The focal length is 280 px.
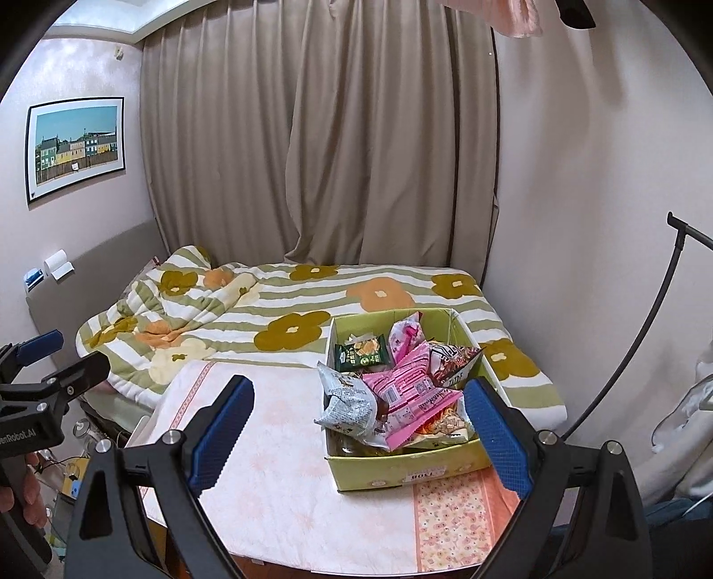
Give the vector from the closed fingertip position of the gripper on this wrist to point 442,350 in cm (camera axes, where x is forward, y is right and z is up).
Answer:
(25.8, 12.4, -3.3)

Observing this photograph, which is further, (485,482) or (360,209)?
(360,209)

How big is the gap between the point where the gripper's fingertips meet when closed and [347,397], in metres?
0.229

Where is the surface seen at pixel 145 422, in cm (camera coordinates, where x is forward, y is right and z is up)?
(36.9, -40.5, -22.6)

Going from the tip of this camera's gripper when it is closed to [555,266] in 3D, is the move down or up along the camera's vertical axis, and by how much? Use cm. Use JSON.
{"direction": "up", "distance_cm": 17.8}

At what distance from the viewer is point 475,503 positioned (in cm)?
30.0

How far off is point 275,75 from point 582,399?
2.028m

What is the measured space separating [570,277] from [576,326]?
175mm

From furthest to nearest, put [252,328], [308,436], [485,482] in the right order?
[252,328], [308,436], [485,482]

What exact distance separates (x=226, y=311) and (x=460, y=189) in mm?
1351

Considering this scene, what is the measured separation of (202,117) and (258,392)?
5.432 feet

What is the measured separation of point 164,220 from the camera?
149.2 cm

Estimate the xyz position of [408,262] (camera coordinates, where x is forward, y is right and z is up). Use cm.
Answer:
(156.7, 29.8, 24.4)

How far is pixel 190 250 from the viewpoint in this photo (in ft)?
4.556

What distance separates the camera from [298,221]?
4.693 feet

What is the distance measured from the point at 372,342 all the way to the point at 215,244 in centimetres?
158.0

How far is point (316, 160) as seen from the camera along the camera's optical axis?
1.310 m

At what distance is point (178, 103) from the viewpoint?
3.628 ft

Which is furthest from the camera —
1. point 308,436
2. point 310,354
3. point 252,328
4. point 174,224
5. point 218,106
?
point 174,224

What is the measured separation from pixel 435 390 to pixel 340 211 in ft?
4.279

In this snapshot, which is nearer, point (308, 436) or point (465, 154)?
point (308, 436)

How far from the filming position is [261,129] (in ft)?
4.057

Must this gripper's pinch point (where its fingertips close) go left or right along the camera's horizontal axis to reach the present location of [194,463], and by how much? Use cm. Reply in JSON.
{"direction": "left", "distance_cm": 5.2}

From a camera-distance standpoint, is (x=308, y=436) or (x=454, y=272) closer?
(x=308, y=436)

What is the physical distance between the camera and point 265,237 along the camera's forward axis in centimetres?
160.0

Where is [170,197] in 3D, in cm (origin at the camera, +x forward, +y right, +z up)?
(142.6, -126.8, 71.7)

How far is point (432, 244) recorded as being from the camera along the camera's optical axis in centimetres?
152.6
